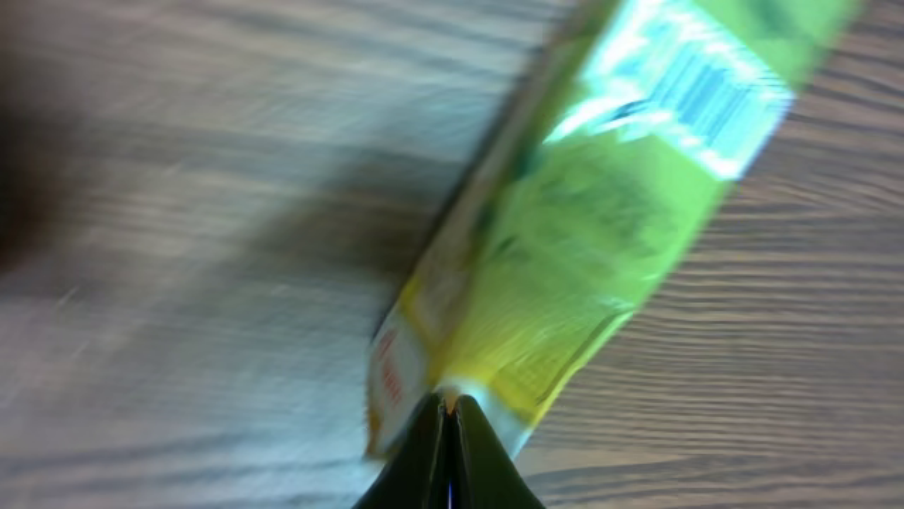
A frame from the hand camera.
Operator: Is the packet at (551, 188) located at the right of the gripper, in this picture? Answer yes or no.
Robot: yes
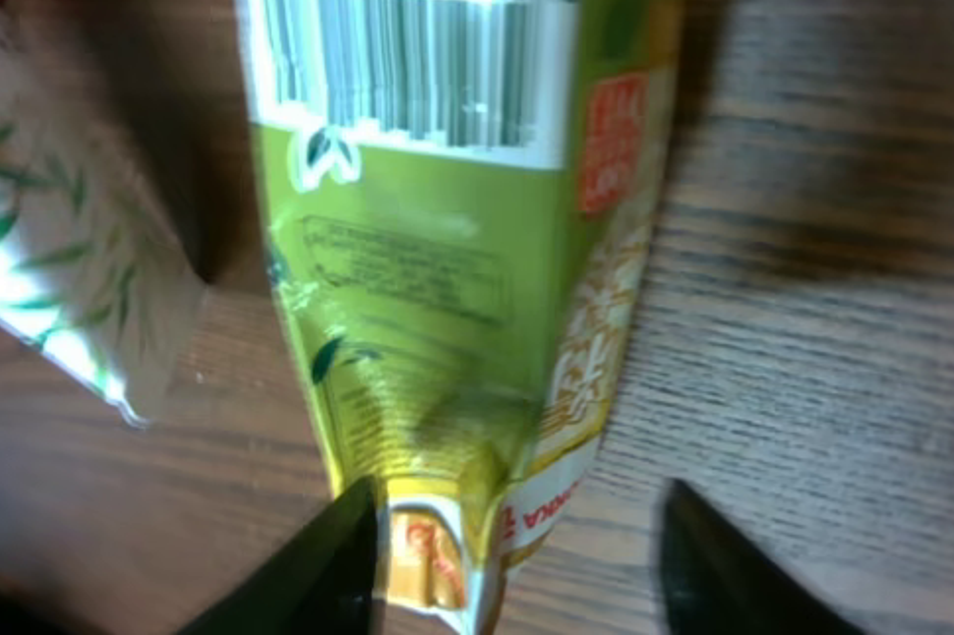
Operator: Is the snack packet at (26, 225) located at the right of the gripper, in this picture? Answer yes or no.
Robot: no
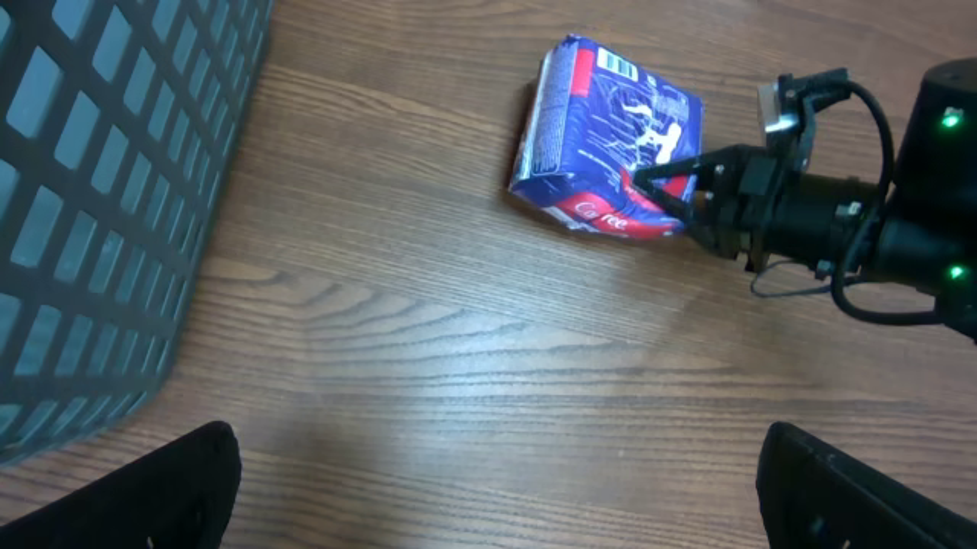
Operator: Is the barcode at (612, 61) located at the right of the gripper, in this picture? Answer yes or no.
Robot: yes
